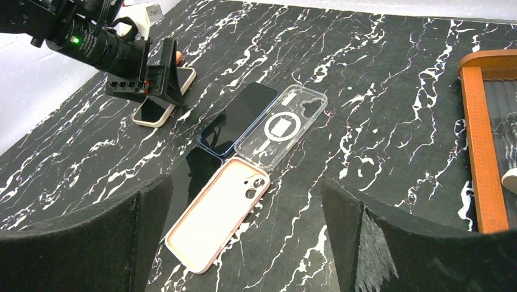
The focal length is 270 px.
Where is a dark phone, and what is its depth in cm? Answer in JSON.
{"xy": [217, 137], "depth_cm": 42.0}
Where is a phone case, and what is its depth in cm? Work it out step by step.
Position in the image: (200, 234)
Endpoints: (180, 260), (253, 166)
Size in the image = sqrt((253 - 180)^2 + (260 - 166)^2) = 119 px
True size ≈ 15.2 cm
Distance = focal length * true size / size in the image = 270 * 15.2 / 119 = 34.5 cm
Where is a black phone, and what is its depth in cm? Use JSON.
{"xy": [155, 109], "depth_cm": 50.2}
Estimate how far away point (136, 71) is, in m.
0.42
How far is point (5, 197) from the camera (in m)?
0.51
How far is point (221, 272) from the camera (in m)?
0.31
